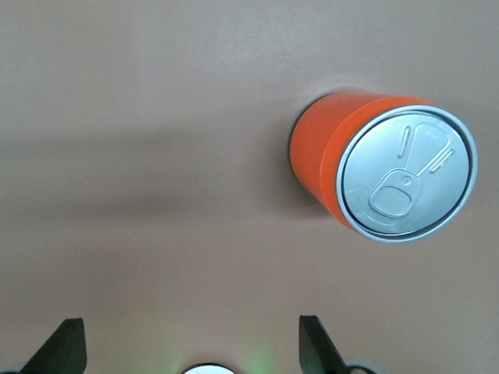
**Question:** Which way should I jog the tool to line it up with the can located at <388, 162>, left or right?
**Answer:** right

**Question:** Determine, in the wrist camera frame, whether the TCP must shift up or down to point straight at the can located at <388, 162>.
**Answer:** up

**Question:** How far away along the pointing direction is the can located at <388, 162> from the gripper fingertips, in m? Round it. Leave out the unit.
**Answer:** 0.26

